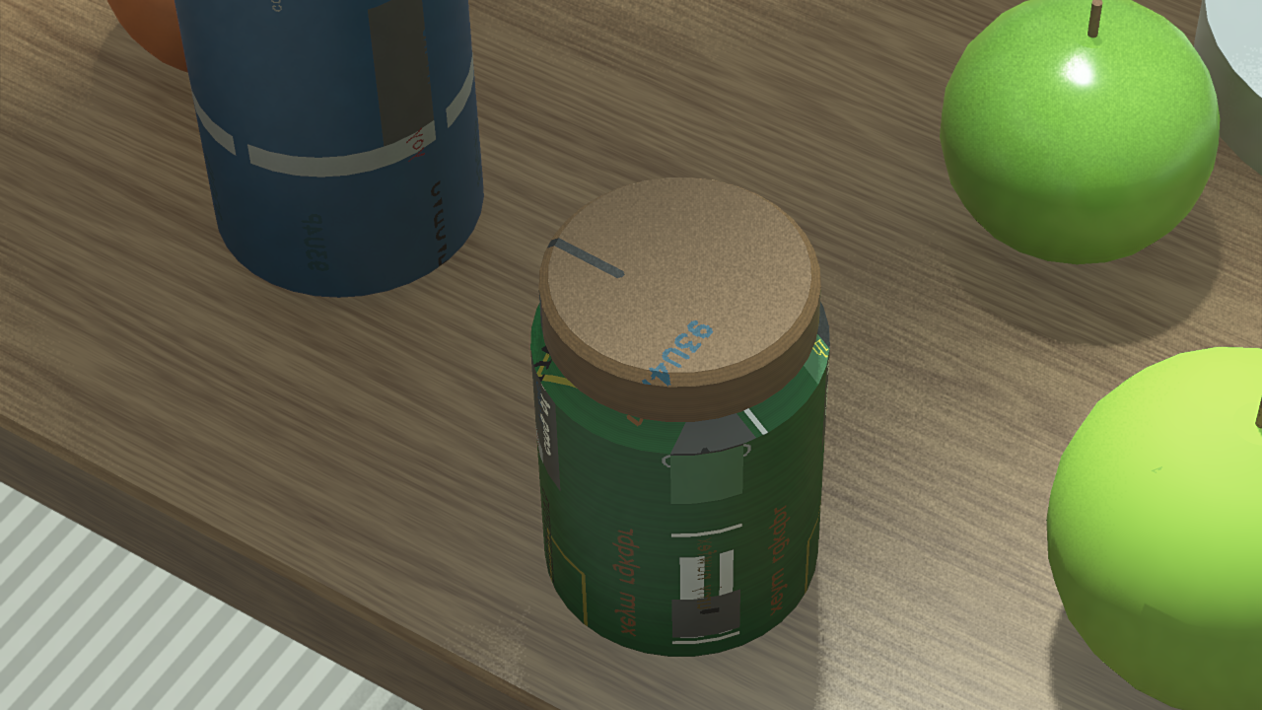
Can you tell how much farther the camera is from point 226,118 than from the jar at 680,414 (cm)? Just the number.
9.5
Is the distance from the camera to point 322,274 smaller than the distance from the camera to point 1128,658? Reply YES or NO.
NO.
What's the spatial distance between point 1104,113 and the jar at 680,414 (cm)? Just the number.
15.5
What's the as-the-crow-flies distance from point 226,118 to point 1128,658 (cm)? Just the number.
24.0
